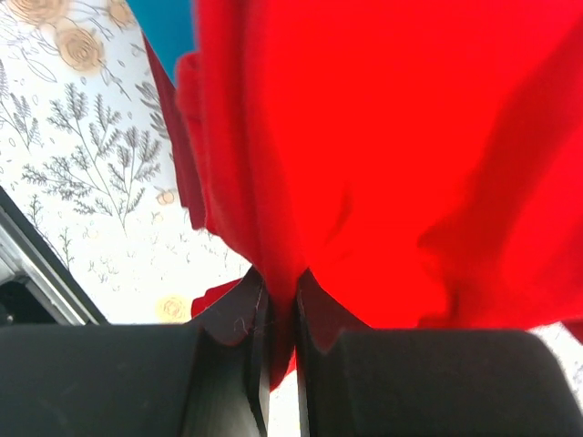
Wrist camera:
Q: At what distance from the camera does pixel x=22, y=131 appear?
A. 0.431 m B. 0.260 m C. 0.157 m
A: B.
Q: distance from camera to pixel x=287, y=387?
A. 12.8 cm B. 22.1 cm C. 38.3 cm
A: C.
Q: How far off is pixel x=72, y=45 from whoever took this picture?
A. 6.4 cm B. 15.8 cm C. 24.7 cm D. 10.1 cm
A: C.
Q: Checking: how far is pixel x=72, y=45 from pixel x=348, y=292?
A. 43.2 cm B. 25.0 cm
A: B.
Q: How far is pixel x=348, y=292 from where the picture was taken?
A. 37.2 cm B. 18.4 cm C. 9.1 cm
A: B.
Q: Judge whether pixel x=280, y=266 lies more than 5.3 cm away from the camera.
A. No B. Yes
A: B.
